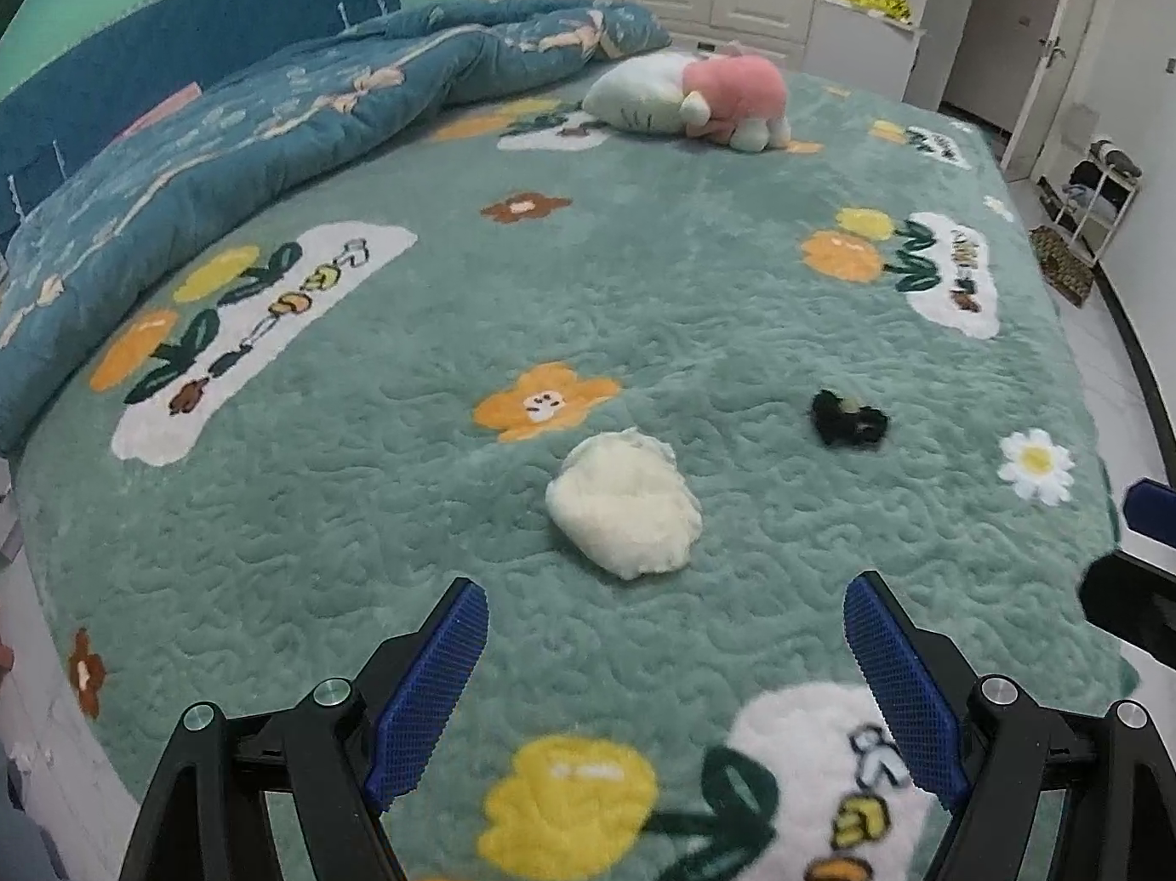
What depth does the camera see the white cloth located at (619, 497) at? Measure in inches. Depth: 10 inches.
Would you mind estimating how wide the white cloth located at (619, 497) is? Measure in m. I'd estimate 0.07 metres.
